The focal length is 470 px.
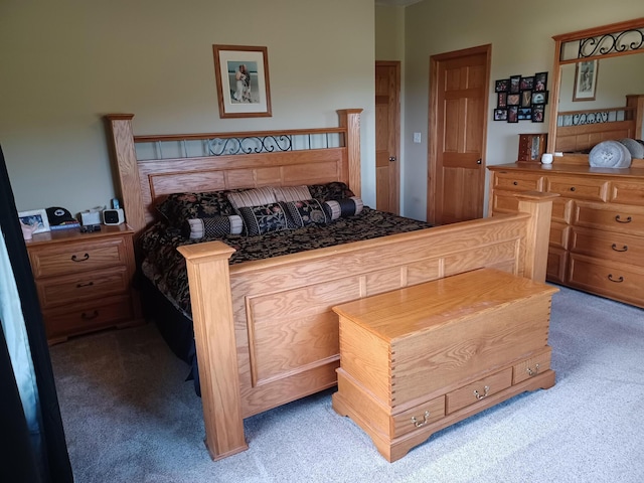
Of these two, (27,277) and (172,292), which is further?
(172,292)

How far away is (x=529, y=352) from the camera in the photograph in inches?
93.0

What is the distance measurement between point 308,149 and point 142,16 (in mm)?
1673

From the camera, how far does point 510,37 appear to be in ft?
14.6

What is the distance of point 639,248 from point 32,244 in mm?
4085

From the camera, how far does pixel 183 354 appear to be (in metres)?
2.51

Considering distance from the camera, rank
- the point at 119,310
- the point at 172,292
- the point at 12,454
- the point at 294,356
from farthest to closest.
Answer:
1. the point at 119,310
2. the point at 172,292
3. the point at 294,356
4. the point at 12,454

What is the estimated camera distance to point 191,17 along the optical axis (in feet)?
12.0

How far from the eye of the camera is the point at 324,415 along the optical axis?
2.32 meters

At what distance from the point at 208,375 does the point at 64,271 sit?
5.87ft

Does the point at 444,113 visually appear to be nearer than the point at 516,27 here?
No

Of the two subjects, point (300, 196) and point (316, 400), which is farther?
point (300, 196)

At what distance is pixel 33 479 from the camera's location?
109 cm

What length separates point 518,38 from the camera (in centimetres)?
437

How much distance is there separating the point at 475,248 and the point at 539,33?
106 inches

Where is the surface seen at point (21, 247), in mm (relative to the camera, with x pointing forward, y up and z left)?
(1295, -15, 826)

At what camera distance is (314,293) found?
2174 mm

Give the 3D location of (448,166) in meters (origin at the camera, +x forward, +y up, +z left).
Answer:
(5.40, 0.86, -1.45)

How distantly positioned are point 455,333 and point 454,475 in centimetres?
56

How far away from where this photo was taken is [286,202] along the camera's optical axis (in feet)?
12.0

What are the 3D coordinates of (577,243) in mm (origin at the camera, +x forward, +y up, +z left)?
(3686, -12, -1995)

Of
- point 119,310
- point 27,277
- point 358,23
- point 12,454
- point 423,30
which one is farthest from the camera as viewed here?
point 423,30

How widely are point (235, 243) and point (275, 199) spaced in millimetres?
683
